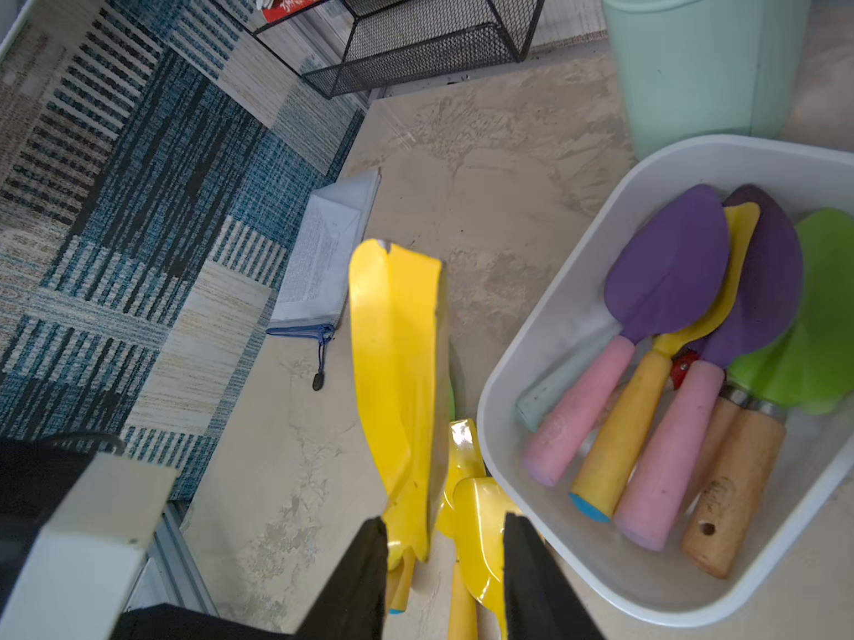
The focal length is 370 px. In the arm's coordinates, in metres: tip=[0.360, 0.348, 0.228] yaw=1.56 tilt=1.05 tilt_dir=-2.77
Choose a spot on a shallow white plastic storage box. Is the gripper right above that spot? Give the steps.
Shallow white plastic storage box: at (561, 310)
Going straight down, the gripper lands at: (594, 537)
Gap right in the picture ≈ -0.001 m
Gap up in the picture ≈ 0.139 m
Picture right, in the arm's axes = (cos(yaw), sin(yaw)) = (cos(1.56), sin(1.56)) = (0.011, 1.000)
Picture up, in the arm's axes = (-sin(yaw), cos(yaw)) = (-1.000, 0.011)
Move = gap right × picture right + gap up × picture up = -0.001 × (0.011, 1.000) + 0.139 × (-1.000, 0.011) = (-0.139, 0.001) m
New position = tip + move = (0.360, 0.348) + (-0.139, 0.001) = (0.221, 0.349) m
Length of the move = √((-0.139)² + 0.001²) = 0.139 m
Lined up (within 0.02 m)? 0.139 ≥ 0.02, so no
